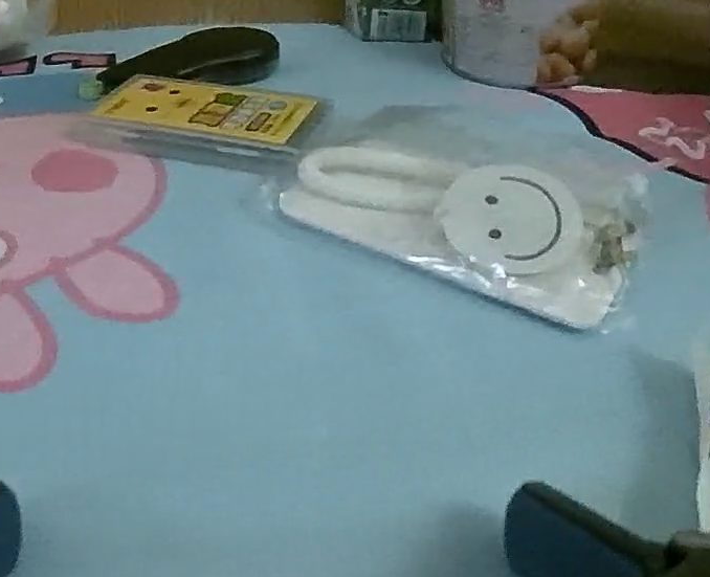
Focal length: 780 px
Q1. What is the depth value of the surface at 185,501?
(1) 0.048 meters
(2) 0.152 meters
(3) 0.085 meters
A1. 2

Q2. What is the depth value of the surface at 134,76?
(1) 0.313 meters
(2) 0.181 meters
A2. 1

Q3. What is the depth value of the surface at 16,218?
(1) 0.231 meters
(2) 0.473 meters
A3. 1

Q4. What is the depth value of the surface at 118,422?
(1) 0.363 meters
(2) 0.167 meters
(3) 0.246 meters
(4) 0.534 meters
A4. 2

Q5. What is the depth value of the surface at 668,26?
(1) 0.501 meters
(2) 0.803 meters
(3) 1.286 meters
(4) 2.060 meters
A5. 1

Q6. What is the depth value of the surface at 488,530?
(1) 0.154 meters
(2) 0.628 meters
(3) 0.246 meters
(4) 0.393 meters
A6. 1

